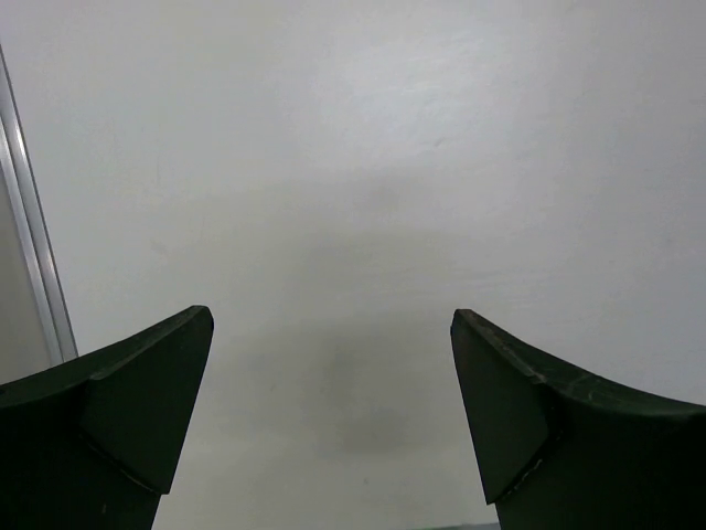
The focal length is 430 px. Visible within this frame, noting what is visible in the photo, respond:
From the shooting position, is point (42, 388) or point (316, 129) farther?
point (316, 129)

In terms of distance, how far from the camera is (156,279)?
0.335 m

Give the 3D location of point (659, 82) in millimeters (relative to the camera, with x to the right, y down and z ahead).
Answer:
(211, -125, 287)

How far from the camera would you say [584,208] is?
30.0 centimetres

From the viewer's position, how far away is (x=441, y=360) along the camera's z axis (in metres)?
0.323

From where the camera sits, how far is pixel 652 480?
0.056m

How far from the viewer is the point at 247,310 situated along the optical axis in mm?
332

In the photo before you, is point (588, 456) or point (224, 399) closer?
point (588, 456)

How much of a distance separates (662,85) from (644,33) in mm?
36

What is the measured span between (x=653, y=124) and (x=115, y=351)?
1.131 ft

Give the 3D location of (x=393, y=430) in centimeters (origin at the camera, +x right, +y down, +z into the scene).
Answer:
(3.8, 12.4, 33.4)

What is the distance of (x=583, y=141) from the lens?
0.295 metres

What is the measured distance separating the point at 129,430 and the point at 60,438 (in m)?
0.024

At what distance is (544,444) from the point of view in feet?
0.263

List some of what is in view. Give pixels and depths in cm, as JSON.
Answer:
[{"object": "metal rail", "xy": [33, 265], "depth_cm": 34.3}]

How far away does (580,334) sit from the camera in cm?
31.1

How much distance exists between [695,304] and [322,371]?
0.891 ft
